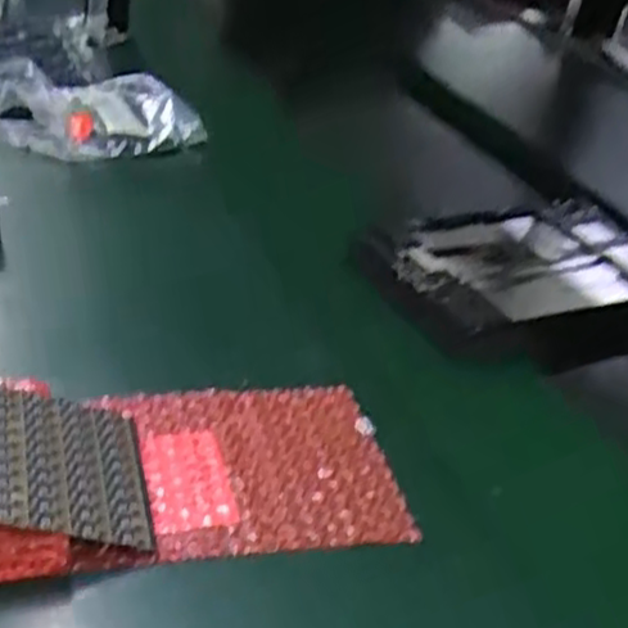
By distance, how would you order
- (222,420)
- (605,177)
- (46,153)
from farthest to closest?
(605,177) → (46,153) → (222,420)

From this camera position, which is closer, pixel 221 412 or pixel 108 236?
pixel 221 412

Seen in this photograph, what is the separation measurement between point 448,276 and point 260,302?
1.412ft

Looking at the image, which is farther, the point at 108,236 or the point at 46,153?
the point at 108,236

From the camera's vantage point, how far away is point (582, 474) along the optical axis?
28.73 inches

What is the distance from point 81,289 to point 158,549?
0.583m

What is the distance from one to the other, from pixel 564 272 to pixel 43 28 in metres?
0.666

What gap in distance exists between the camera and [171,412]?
19.67 inches

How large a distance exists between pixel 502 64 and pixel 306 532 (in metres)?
1.556

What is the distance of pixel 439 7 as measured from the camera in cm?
205.7

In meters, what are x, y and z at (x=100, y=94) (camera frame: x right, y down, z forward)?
(-0.199, -0.202, 0.851)

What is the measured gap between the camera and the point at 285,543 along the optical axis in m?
0.436

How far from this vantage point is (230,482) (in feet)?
1.504

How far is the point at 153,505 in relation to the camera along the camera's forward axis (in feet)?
1.448

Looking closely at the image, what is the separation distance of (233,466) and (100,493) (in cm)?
7.9

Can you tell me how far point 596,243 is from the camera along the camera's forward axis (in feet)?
2.502

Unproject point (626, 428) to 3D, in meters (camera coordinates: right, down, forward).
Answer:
(0.246, 0.092, 0.722)

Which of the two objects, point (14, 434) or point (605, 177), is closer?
point (14, 434)

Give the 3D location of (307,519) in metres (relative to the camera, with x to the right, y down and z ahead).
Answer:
(-0.004, 0.105, 0.452)

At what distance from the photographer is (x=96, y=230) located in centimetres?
87.0

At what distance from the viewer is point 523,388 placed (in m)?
0.666

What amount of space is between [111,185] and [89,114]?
0.232 feet

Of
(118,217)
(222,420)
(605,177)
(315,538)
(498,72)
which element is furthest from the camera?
(498,72)
